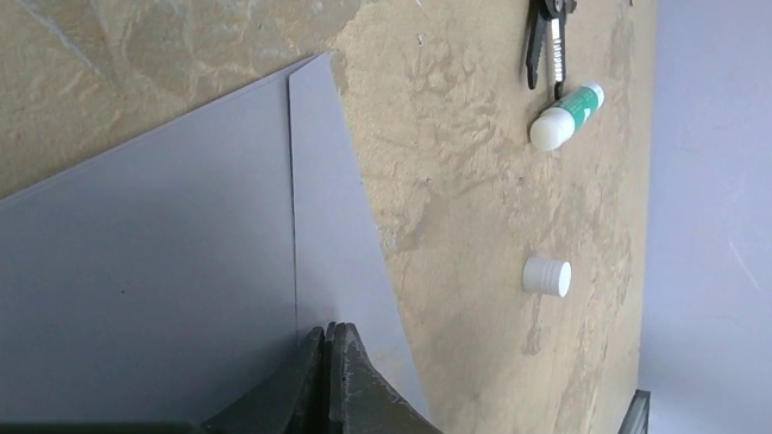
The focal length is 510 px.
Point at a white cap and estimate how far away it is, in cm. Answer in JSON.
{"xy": [545, 272], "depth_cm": 27.6}
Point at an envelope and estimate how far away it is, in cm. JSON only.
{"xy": [114, 297], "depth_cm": 10.5}
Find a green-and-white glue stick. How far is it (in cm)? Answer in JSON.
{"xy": [559, 121], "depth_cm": 26.0}
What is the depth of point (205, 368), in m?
0.124
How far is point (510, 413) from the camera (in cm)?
29.2
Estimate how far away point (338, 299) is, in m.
0.160
